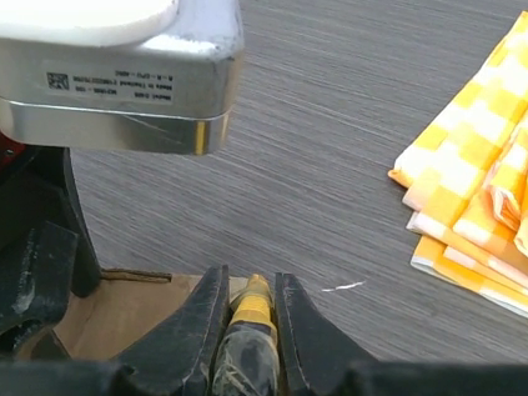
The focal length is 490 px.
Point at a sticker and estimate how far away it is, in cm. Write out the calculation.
Pixel: (117, 85)
Edges: (45, 79), (174, 88)
Apparent size = √((174 − 45)² + (88 − 79)²) = 129 px
Real size ≈ 2.1 cm
Depth = focal length × real size / apparent size = 490 × 2.1 / 129 = 8.0 cm
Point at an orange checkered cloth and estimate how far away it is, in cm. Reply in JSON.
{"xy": [503, 217], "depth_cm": 25.1}
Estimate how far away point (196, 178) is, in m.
0.31
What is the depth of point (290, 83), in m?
0.36
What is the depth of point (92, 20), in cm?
7.0
